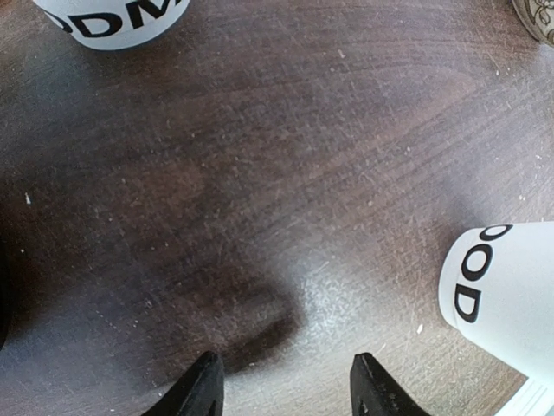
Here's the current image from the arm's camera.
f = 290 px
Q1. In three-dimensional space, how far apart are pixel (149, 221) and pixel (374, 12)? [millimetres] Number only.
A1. 151

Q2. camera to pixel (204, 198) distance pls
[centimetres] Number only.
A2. 10.7

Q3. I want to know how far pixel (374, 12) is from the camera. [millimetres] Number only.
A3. 125

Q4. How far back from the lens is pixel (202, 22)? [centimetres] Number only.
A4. 10.4

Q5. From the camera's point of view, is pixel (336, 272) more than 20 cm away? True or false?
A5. False

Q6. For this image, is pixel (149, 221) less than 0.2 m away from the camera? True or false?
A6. True

